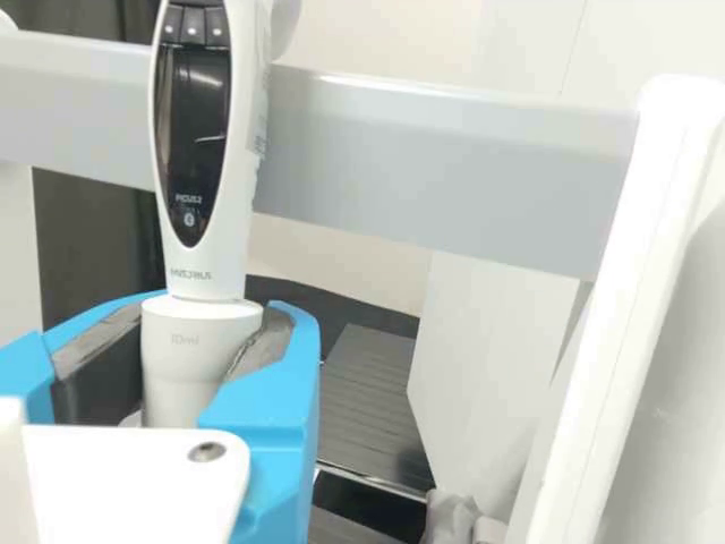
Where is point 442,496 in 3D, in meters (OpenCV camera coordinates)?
(0.053, 0.158, 0.348)

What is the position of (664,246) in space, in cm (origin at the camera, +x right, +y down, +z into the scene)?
(8.5, -0.7, 14.2)

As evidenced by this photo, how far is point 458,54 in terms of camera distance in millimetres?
841

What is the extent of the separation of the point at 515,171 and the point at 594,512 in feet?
0.370

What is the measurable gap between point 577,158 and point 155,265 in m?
1.119

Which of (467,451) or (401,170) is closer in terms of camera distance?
(401,170)

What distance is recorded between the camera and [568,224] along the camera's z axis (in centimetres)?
15.2

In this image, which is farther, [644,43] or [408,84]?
[644,43]

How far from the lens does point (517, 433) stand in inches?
11.51

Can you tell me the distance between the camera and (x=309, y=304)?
3.306 ft

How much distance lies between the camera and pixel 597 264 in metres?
0.153

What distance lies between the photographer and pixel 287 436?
0.076 meters

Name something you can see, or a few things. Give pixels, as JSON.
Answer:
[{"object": "white pipette", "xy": [205, 255]}]

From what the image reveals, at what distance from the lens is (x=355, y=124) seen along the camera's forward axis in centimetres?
16.3

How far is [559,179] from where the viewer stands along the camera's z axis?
15.0 cm

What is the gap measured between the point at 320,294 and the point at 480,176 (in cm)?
90.8

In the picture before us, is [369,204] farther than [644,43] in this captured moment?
No

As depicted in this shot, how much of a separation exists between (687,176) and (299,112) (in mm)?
118
